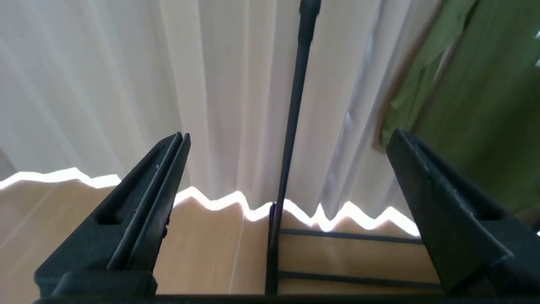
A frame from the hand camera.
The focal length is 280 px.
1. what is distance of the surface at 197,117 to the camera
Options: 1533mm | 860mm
860mm
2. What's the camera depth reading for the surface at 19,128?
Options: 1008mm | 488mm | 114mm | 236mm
1008mm
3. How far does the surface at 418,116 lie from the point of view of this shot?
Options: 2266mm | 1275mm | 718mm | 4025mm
718mm
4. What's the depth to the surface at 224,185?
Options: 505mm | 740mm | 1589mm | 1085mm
1085mm
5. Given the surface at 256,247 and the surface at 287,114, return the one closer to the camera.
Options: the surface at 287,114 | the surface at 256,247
the surface at 287,114
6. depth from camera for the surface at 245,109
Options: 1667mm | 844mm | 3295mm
844mm
